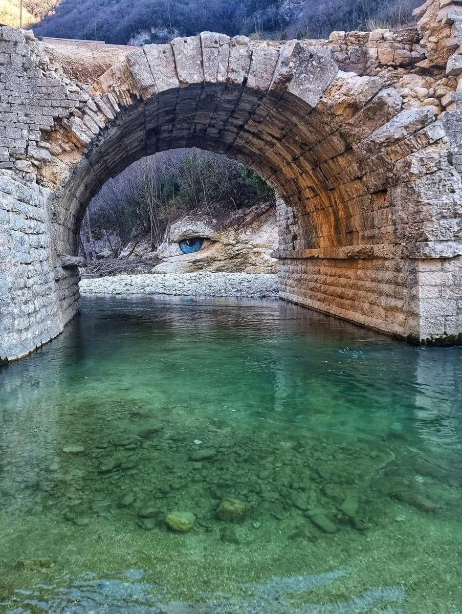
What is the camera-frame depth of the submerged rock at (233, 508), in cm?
219.7
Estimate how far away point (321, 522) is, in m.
2.102
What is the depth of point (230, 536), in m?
2.004
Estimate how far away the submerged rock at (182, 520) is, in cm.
211.9
